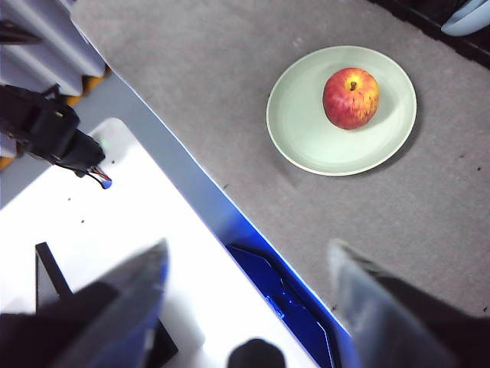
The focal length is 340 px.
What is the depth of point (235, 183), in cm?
50.1
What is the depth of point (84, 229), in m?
0.53
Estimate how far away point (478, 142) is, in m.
0.44
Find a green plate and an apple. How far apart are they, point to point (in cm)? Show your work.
Green plate: at (324, 149), depth ~ 48.4 cm
Apple: at (351, 91), depth ~ 42.8 cm
Gap across the image ~ 6.9 cm
Depth gap = 48.4 - 42.8 = 5.6 cm
Total distance = sqrt(gap across the image**2 + depth gap**2) = sqrt(6.9**2 + 5.6**2) = 8.9 cm
